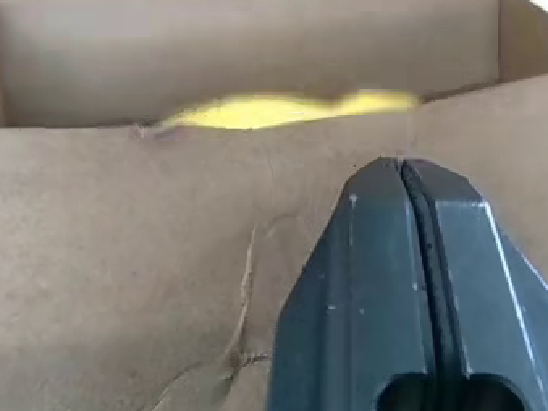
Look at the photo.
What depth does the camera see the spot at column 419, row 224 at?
73 millimeters
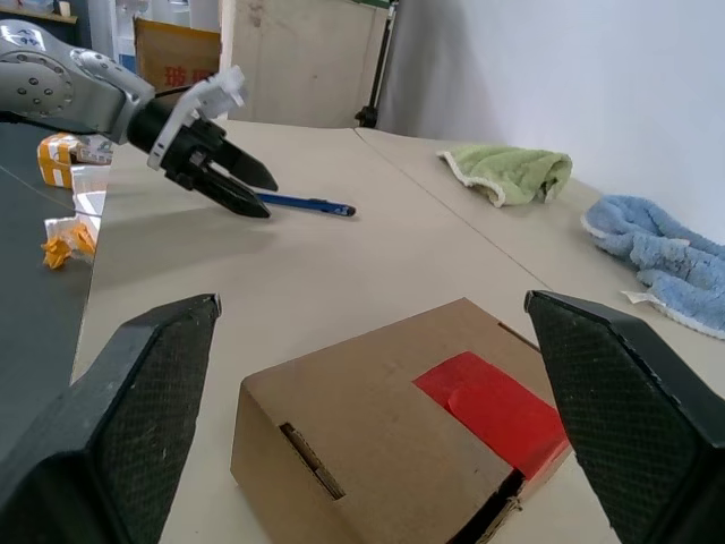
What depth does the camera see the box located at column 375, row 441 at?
176 millimeters
